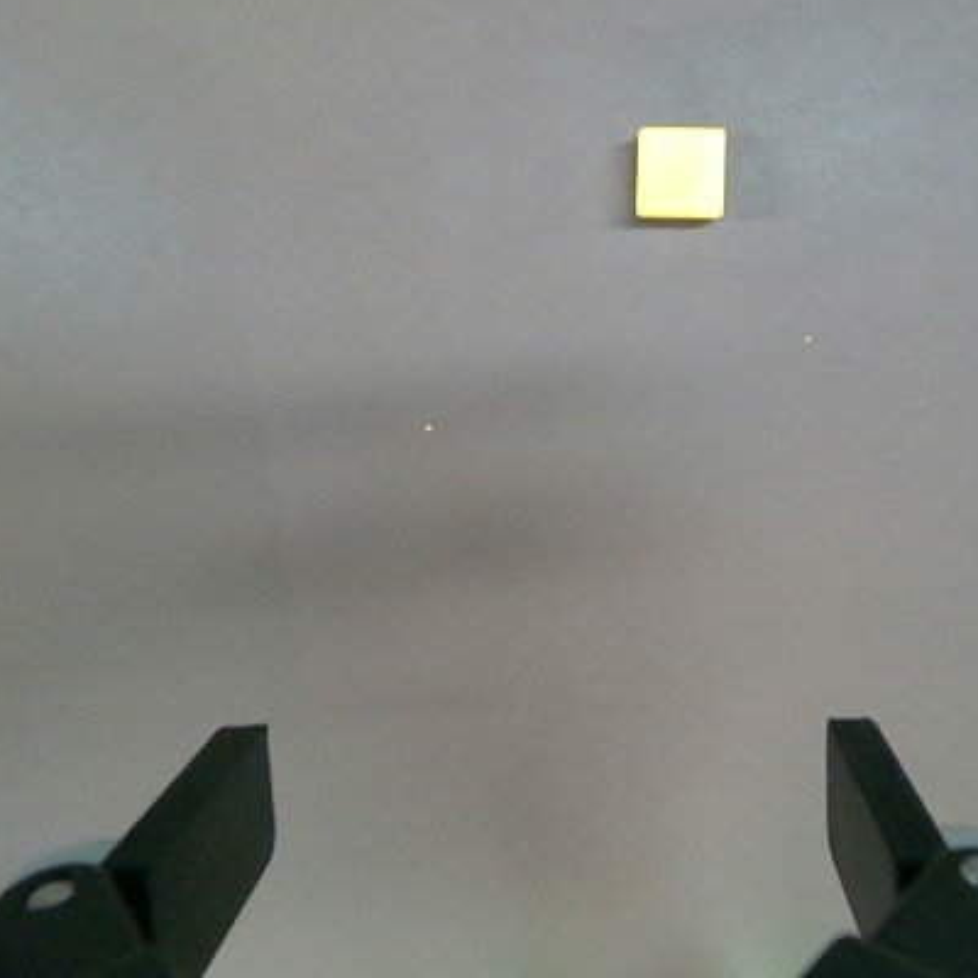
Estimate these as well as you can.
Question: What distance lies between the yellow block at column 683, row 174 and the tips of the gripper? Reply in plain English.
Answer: The yellow block at column 683, row 174 sits 0.417 m from the gripper's fingertips.

